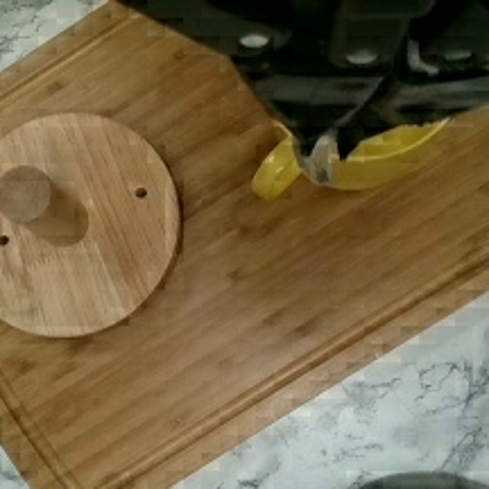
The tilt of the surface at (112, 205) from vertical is 89°.
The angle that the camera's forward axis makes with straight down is 12°.
